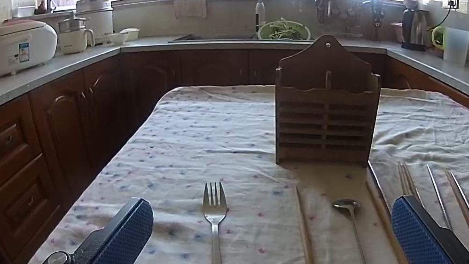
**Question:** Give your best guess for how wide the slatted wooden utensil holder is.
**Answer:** 5.7 inches

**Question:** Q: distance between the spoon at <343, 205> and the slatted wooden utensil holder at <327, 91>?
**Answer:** 5.9 inches

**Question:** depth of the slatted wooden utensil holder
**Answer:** 15.1 inches

